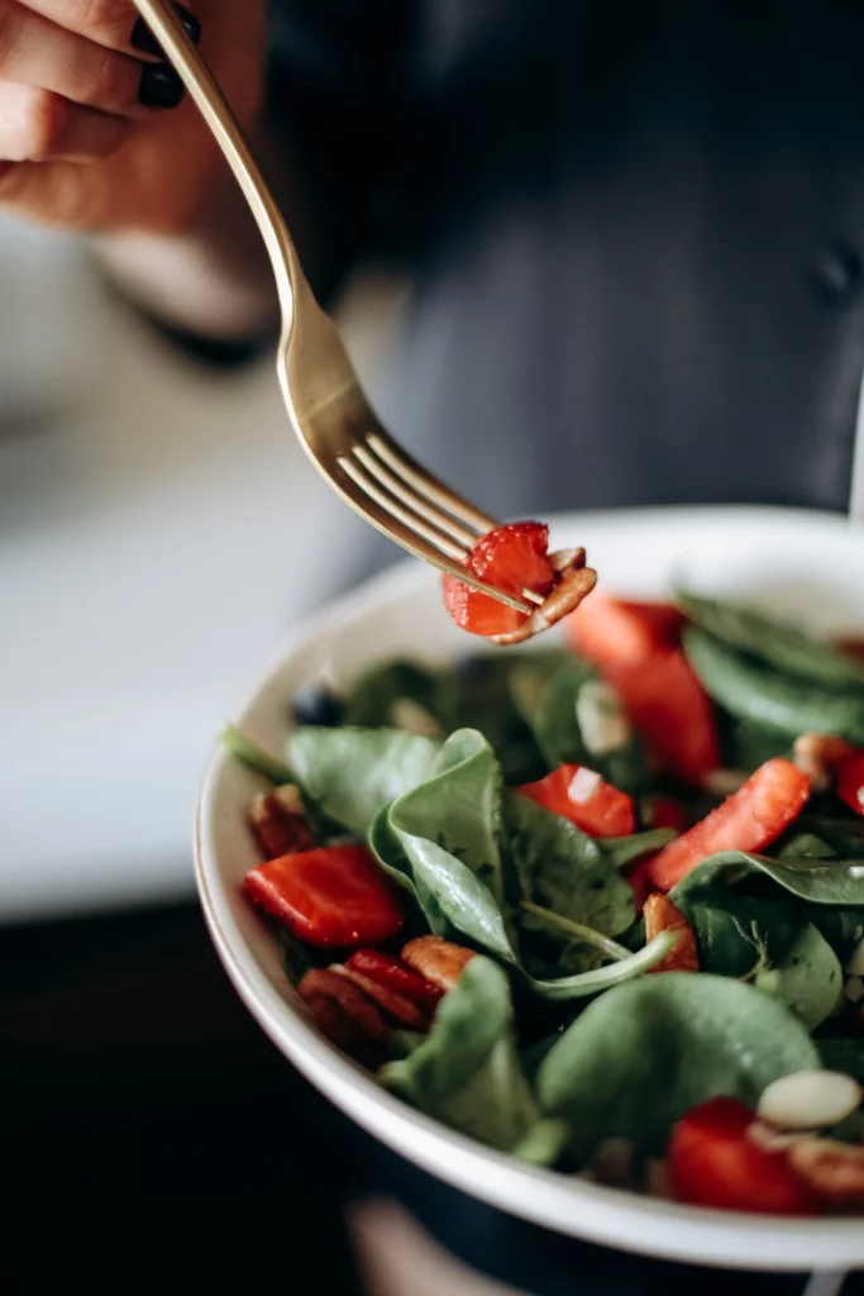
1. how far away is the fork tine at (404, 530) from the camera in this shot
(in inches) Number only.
9.4
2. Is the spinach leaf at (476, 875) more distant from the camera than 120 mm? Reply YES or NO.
YES
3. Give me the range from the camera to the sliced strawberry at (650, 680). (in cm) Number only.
30.4
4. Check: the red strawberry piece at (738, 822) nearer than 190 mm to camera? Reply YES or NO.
NO
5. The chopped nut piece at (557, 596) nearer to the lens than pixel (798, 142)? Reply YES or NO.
YES
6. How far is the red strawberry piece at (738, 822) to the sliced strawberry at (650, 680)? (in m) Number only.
0.050
